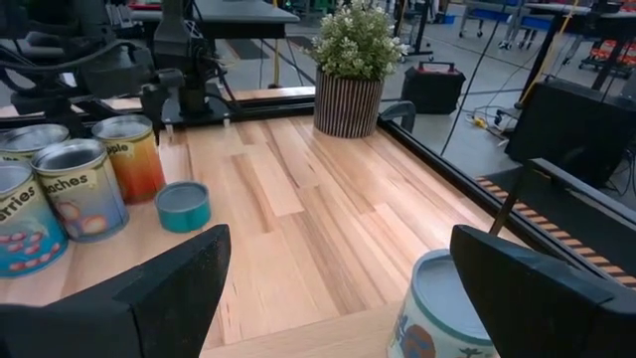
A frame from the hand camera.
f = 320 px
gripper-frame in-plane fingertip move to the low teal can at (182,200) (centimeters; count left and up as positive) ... (+18.0, -10.9)
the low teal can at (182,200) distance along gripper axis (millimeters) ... 277
